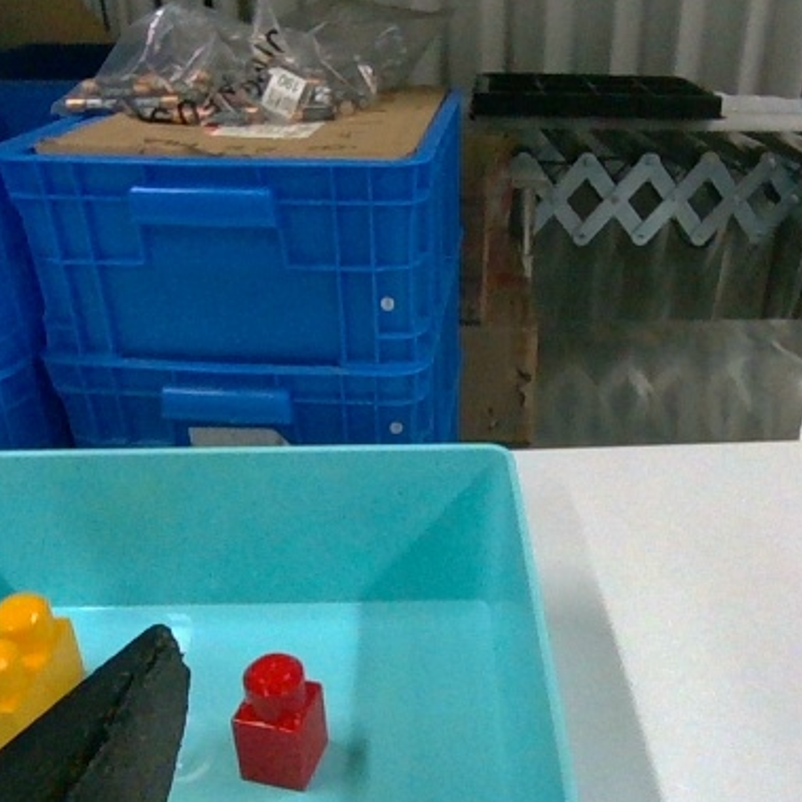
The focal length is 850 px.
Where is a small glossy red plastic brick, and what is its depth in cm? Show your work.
Location: (280, 728)
Opposite edges: (280, 654), (280, 786)
Size in the image = 786 - 654 = 132 px
Real size ~ 6.1 cm
Distance from the camera = focal length * real size / size in the image = 850 * 6.1 / 132 = 39.3 cm
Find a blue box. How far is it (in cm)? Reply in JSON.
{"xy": [172, 259], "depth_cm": 63.5}
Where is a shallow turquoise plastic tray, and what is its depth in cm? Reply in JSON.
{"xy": [373, 563], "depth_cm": 47.8}
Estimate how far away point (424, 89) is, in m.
0.924
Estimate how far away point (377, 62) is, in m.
0.865
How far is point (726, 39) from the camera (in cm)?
201.4
